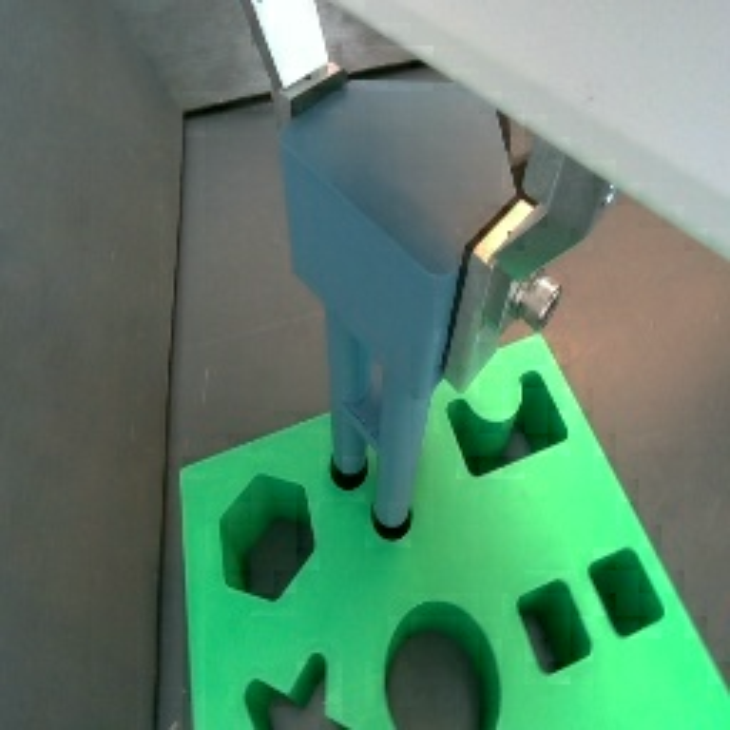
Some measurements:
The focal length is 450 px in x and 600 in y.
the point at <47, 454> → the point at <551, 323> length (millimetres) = 351
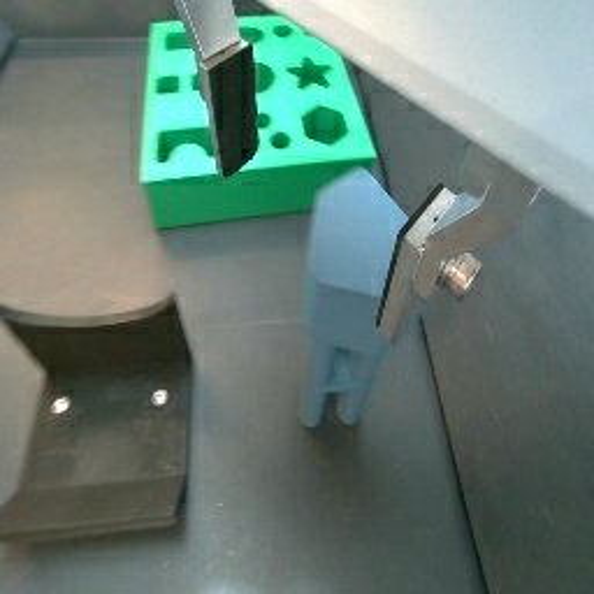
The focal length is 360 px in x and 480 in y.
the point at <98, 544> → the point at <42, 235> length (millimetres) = 243
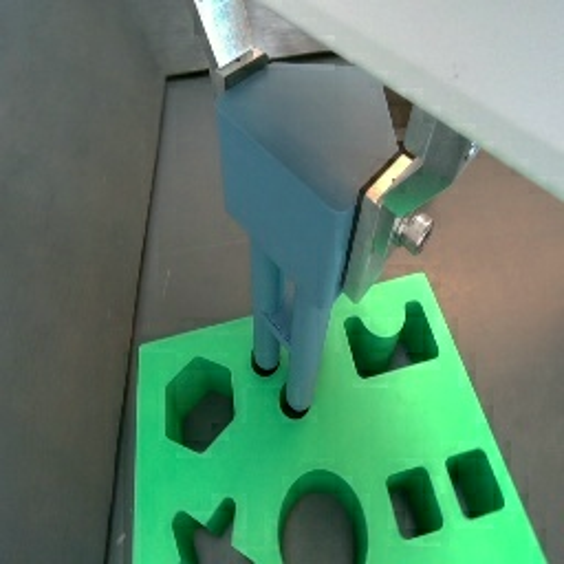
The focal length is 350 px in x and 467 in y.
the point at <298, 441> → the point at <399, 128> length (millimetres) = 329
